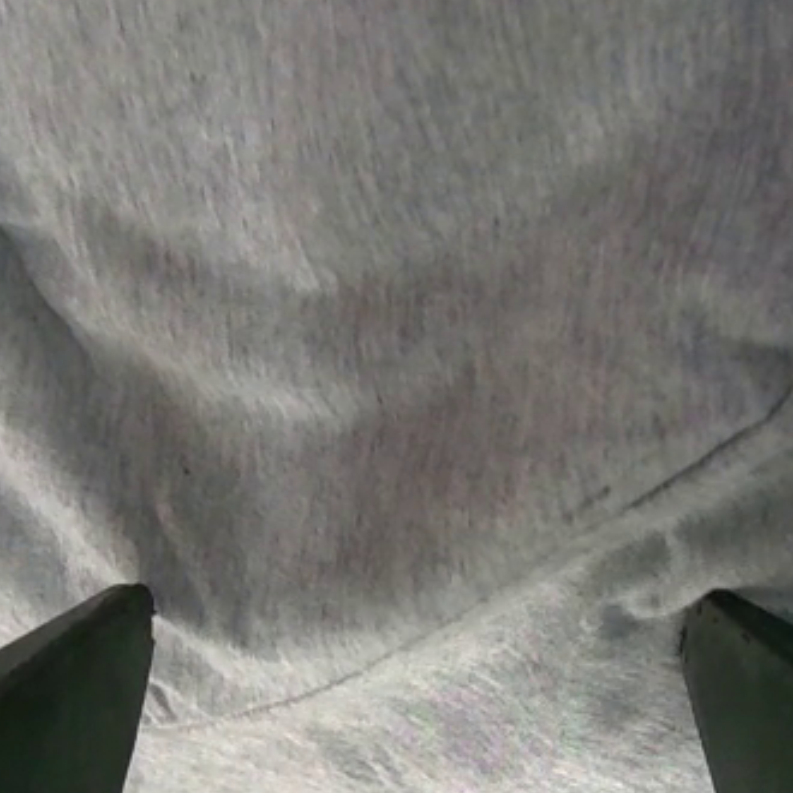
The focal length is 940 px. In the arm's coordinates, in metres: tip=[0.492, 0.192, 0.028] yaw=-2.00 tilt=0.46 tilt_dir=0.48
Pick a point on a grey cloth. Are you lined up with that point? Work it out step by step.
Grey cloth: pixel (443, 284)
Spot straight below the gripper: (411, 603)
Gap right in the image ~ 0.002 m
Gap up in the image ~ 0.050 m
Image right, in the arm's axes = (cos(yaw), sin(yaw)) = (cos(-2.00), sin(-2.00)) = (-0.416, -0.909)
Image up, in the arm's axes = (-sin(yaw), cos(yaw)) = (0.909, -0.416)
Move = gap right * image right + gap up * image up = 0.002 * (-0.416, -0.909) + 0.050 * (0.909, -0.416) = (0.045, -0.023) m
New position = tip + move = (0.492, 0.192) + (0.045, -0.023) = (0.537, 0.169) m
Length of the move = sqrt(0.045**2 + (-0.023)**2) = 0.051 m
Lined up (within 0.02 m)? 0.051 >= 0.02, so no
